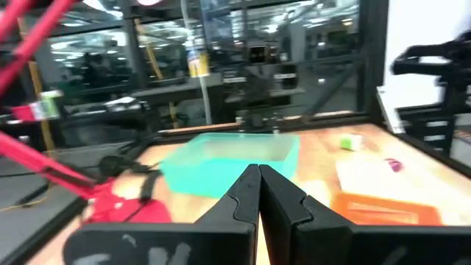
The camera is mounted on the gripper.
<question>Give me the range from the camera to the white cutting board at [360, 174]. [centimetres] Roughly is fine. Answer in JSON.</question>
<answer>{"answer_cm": 42}</answer>
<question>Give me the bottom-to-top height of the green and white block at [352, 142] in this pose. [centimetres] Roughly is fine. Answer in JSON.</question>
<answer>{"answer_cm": 3}</answer>
